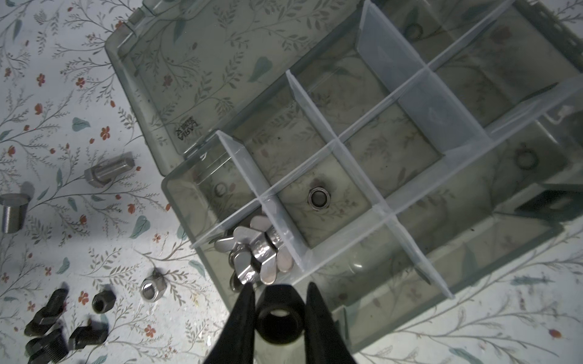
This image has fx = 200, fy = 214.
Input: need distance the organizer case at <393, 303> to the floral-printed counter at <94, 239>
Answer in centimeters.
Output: 35.4
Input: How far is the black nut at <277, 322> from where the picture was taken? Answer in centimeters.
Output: 9.0
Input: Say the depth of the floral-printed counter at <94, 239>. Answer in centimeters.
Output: 26.3
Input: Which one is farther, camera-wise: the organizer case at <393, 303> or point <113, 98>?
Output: point <113, 98>
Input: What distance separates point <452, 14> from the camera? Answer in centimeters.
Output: 18.5
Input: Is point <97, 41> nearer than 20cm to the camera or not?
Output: nope
